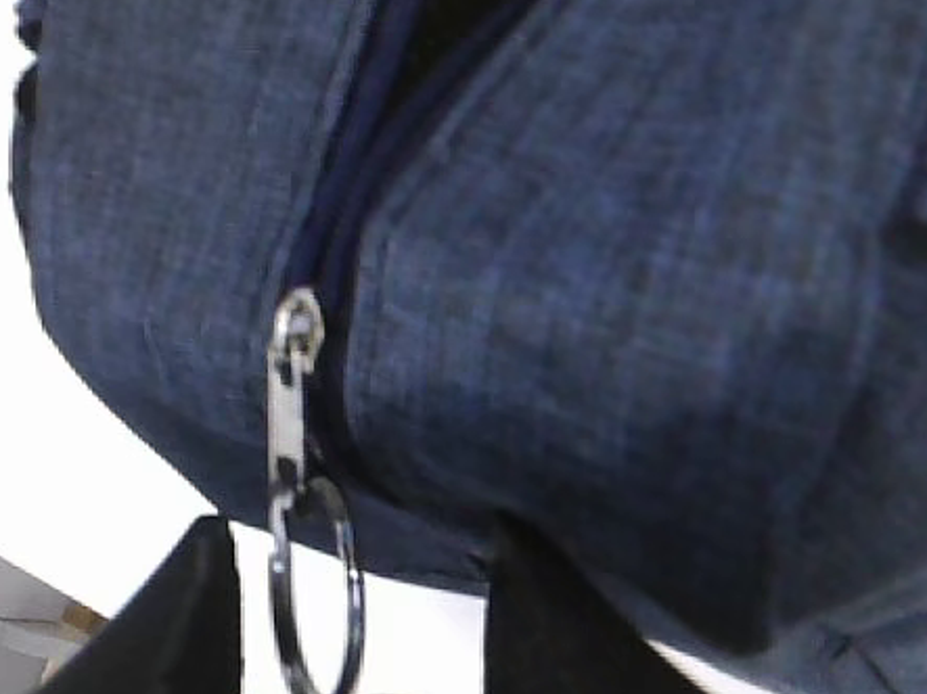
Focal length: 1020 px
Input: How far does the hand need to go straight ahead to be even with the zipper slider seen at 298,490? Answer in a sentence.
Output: The fingertips would come level with the zipper slider seen at 298,490 after a forward move of 5 mm.
